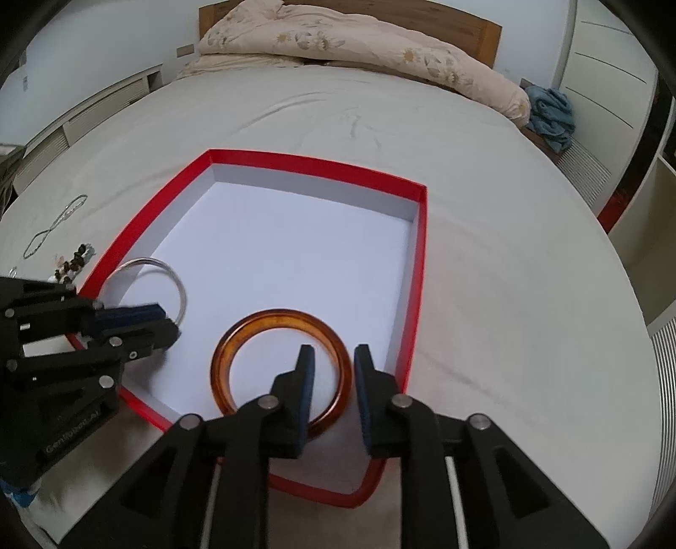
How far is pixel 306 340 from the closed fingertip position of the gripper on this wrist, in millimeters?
23

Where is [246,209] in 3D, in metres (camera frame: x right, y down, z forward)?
(-0.076, -0.065, 0.209)

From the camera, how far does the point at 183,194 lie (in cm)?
19.6

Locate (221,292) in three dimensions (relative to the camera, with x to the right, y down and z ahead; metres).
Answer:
(-0.075, 0.005, 0.161)

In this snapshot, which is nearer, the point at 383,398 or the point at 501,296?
the point at 383,398

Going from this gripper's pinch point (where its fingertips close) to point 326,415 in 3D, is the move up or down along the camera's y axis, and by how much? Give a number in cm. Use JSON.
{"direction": "down", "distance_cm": 2.7}

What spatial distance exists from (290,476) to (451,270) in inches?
7.06

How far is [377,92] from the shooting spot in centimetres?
55.9

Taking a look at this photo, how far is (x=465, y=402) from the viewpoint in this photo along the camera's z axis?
131mm

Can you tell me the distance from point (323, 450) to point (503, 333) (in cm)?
14.7

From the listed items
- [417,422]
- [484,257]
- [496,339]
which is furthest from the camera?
[484,257]

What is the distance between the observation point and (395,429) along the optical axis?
0.070 metres

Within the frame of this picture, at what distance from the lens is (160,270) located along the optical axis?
168 mm

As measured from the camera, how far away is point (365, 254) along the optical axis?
18.6cm

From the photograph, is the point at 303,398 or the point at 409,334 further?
the point at 409,334

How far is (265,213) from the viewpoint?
0.207 metres

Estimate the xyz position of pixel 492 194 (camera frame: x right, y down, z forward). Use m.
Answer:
(0.207, -0.119, 0.282)

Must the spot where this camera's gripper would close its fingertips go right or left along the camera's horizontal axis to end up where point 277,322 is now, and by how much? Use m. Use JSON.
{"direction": "left", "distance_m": 0.034}

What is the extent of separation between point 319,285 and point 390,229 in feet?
0.255

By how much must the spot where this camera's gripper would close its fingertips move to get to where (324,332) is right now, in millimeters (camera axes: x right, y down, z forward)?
(-7, -10, 12)

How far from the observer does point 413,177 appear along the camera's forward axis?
273 millimetres

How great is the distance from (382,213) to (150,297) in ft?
0.642

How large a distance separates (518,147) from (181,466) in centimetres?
78.2

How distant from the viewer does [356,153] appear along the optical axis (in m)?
0.294

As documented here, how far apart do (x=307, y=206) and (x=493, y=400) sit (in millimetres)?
204

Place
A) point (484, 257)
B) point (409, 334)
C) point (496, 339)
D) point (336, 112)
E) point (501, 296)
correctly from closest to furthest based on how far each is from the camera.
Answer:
1. point (409, 334)
2. point (496, 339)
3. point (501, 296)
4. point (484, 257)
5. point (336, 112)

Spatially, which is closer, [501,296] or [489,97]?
[501,296]
